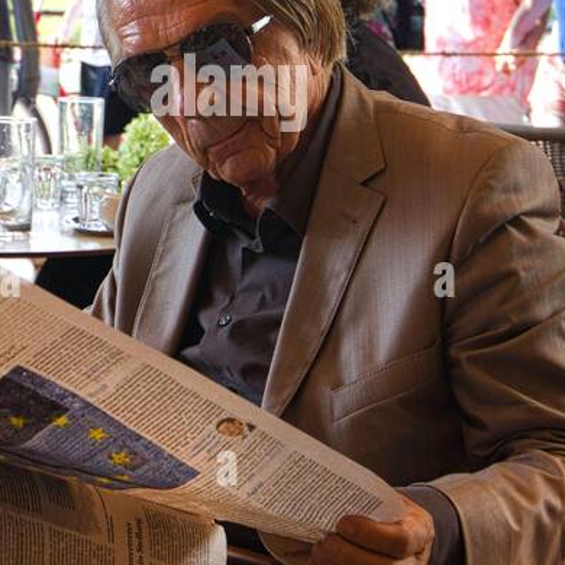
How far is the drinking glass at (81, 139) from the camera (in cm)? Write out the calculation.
Endpoints: (79, 95), (79, 173)
Actual size ≈ 16.7 cm
Size in the image = 173 - 95 = 78 px
Focal length ≈ 1920 px
Depth = focal length × actual size / size in the image = 1920 × 16.7 / 78 = 411.1 cm
